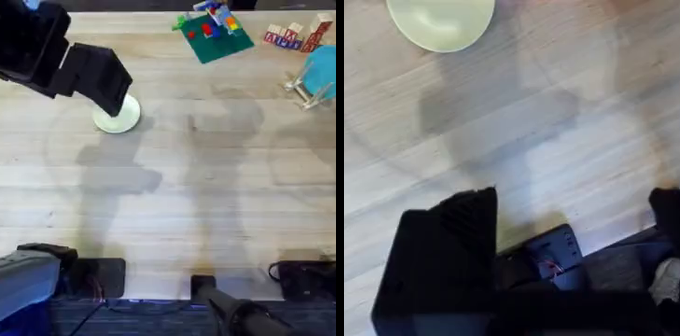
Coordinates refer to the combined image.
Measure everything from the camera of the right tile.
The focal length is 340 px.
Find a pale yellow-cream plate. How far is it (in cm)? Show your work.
Location: (441, 18)
Endpoints: (396, 26), (488, 26)
Size in pixels = 488 - 396 = 92 px
True size ≈ 10.0 cm
Distance from the camera = focal length * true size / size in pixels = 340 * 10.0 / 92 = 37.0 cm
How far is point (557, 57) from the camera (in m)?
0.412
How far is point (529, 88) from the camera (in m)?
0.421
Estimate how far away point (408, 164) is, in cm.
43.3
